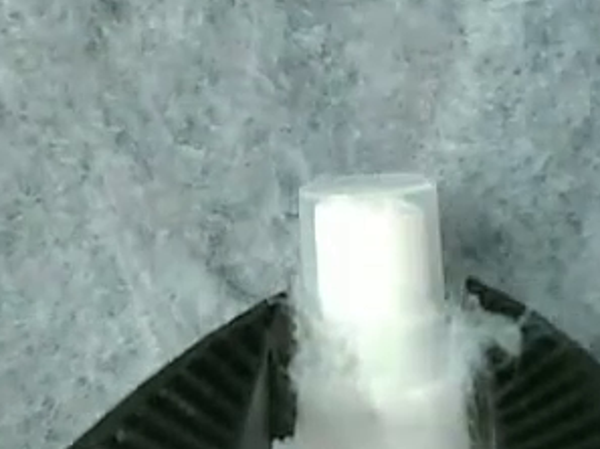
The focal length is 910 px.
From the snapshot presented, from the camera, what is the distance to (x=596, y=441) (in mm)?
96

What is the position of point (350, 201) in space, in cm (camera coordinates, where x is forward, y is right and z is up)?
(10.8, 0.6, 0.3)

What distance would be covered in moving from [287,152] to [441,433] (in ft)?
0.16

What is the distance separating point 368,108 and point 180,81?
29 millimetres

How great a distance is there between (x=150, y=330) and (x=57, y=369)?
0.054ft

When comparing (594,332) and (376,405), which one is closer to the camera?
(376,405)

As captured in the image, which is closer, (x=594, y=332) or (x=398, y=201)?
(x=398, y=201)

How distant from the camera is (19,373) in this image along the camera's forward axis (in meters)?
0.15

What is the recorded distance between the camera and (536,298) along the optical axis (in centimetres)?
13.2

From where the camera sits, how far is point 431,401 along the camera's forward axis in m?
0.11

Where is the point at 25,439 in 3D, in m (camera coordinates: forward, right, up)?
(0.149, -0.043, -0.034)

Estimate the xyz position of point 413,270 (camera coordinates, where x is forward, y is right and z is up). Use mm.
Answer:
(109, 14, -5)

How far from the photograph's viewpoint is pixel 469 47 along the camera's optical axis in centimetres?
12.9

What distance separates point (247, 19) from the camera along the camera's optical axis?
5.28 inches

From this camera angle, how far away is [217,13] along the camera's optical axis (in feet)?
0.44

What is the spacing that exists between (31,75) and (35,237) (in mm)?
25

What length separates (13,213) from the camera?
0.14 meters

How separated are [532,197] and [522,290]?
1.4 cm

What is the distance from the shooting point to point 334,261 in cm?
11.0

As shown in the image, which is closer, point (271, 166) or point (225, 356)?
point (225, 356)
